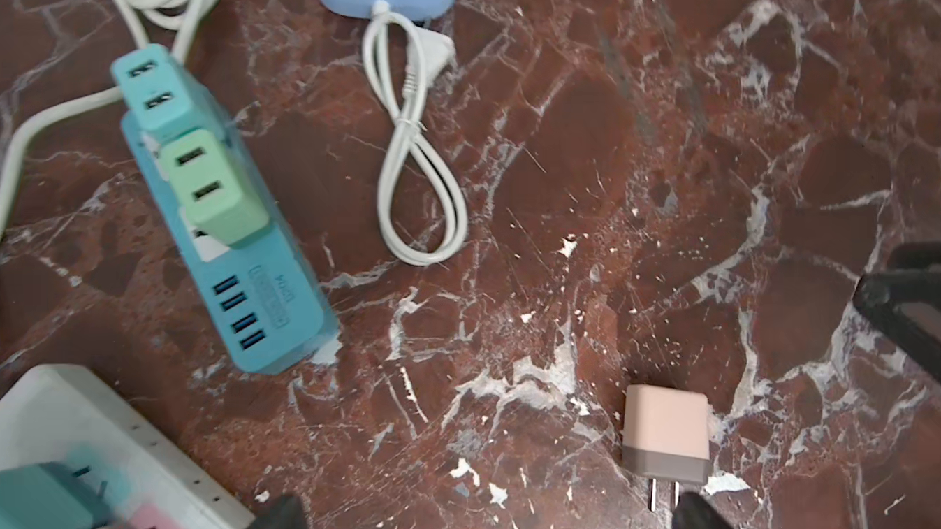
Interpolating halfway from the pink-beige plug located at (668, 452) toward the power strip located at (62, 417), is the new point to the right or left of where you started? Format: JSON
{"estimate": "left"}
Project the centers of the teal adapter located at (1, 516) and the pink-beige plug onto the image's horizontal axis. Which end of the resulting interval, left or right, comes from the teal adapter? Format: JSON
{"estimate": "left"}
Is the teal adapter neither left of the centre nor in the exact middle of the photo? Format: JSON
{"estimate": "no"}
